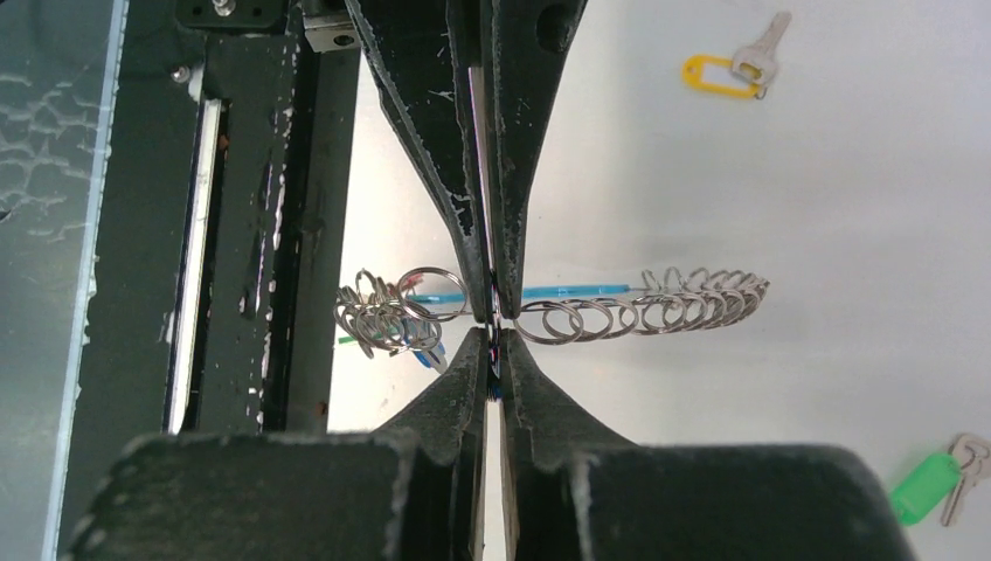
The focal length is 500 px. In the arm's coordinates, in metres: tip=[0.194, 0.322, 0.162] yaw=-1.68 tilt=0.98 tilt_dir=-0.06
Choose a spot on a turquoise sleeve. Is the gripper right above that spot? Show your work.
Turquoise sleeve: at (573, 291)
Going straight down, the gripper lands at: (515, 332)
Offset right in the picture ≈ 0.035 m
Offset up in the picture ≈ 0.024 m
Picture right, in the arm's axes = (cos(yaw), sin(yaw)) = (cos(-1.68), sin(-1.68)) = (-0.109, -0.994)
Picture up, in the arm's axes = (-sin(yaw), cos(yaw)) = (0.994, -0.109)
Move = offset right × picture right + offset up × picture up = 0.035 × (-0.109, -0.994) + 0.024 × (0.994, -0.109) = (0.020, -0.037) m
New position = tip + move = (0.194, 0.322) + (0.020, -0.037) = (0.214, 0.285) m
Distance to move = √(0.020² + (-0.037)²) = 0.042 m
Lined up (within 0.02 m)? 0.042 ≥ 0.02, so no
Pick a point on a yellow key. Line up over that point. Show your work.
Yellow key: at (714, 75)
Going straight down, the gripper lands at: (515, 332)
Offset right in the picture ≈ 0.124 m
Offset up in the picture ≈ 0.157 m
Picture right, in the arm's axes = (cos(yaw), sin(yaw)) = (cos(-1.68), sin(-1.68)) = (-0.109, -0.994)
Picture up, in the arm's axes = (-sin(yaw), cos(yaw)) = (0.994, -0.109)
Move = offset right × picture right + offset up × picture up = 0.124 × (-0.109, -0.994) + 0.157 × (0.994, -0.109) = (0.143, -0.140) m
New position = tip + move = (0.194, 0.322) + (0.143, -0.140) = (0.337, 0.182) m
Distance to move = √(0.143² + (-0.140)²) = 0.200 m
Lined up before the move (within 0.02 m)? 0.200 ≥ 0.02, so no
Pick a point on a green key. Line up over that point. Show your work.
Green key: at (929, 482)
Going straight down, the gripper lands at: (515, 332)
Offset right in the picture ≈ 0.231 m
Offset up in the picture ≈ -0.084 m
Picture right, in the arm's axes = (cos(yaw), sin(yaw)) = (cos(-1.68), sin(-1.68)) = (-0.109, -0.994)
Picture up, in the arm's axes = (-sin(yaw), cos(yaw)) = (0.994, -0.109)
Move = offset right × picture right + offset up × picture up = 0.231 × (-0.109, -0.994) + (-0.084) × (0.994, -0.109) = (-0.109, -0.220) m
New position = tip + move = (0.194, 0.322) + (-0.109, -0.220) = (0.085, 0.102) m
Distance to move = √((-0.109)² + (-0.220)²) = 0.246 m
Lined up before the move (within 0.02 m)? 0.246 ≥ 0.02, so no
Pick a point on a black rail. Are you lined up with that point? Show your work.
Black rail: at (245, 234)
Going straight down, the gripper lands at: (515, 332)
Offset right in the picture ≈ -0.170 m
Offset up in the picture ≈ 0.062 m
Picture right, in the arm's axes = (cos(yaw), sin(yaw)) = (cos(-1.68), sin(-1.68)) = (-0.109, -0.994)
Picture up, in the arm's axes = (-sin(yaw), cos(yaw)) = (0.994, -0.109)
Move = offset right × picture right + offset up × picture up = -0.170 × (-0.109, -0.994) + 0.062 × (0.994, -0.109) = (0.080, 0.162) m
New position = tip + move = (0.194, 0.322) + (0.080, 0.162) = (0.274, 0.484) m
Distance to move = √(0.080² + 0.162²) = 0.181 m
Lined up (within 0.02 m)? 0.181 ≥ 0.02, so no
